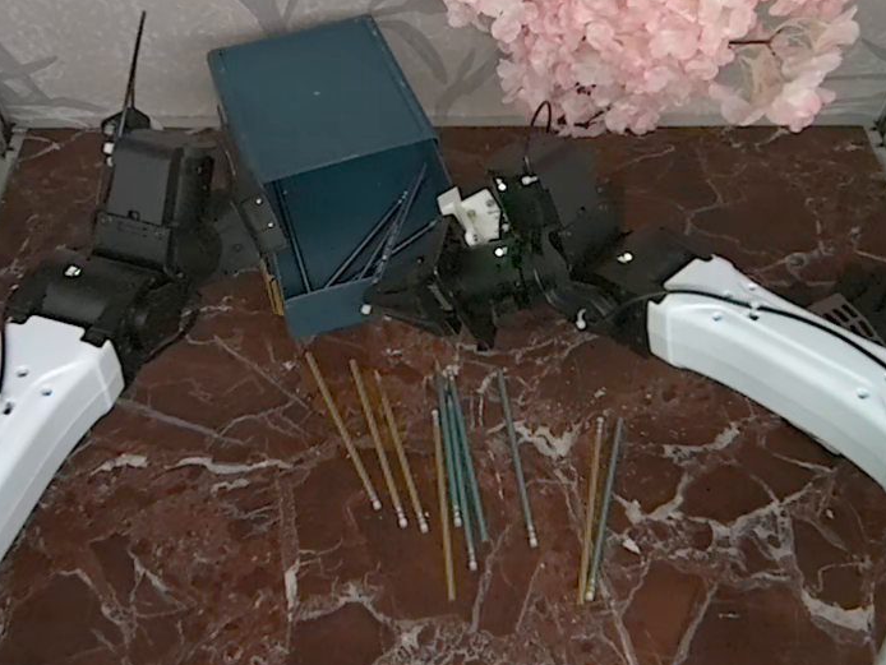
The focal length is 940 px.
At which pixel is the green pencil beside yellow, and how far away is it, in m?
(594, 576), 0.860 m
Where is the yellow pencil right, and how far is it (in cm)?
(600, 424), 96.0 cm
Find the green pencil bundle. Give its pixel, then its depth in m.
(460, 449), 0.937 m
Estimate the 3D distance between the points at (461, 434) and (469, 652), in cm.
20.4
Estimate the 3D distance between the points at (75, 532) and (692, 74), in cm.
69.8
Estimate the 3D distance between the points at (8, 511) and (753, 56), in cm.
59.7
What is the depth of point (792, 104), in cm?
67.4
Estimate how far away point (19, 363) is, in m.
0.508
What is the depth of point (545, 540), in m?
0.886
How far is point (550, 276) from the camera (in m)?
0.646
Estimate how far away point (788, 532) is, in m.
0.890
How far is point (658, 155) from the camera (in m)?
1.209
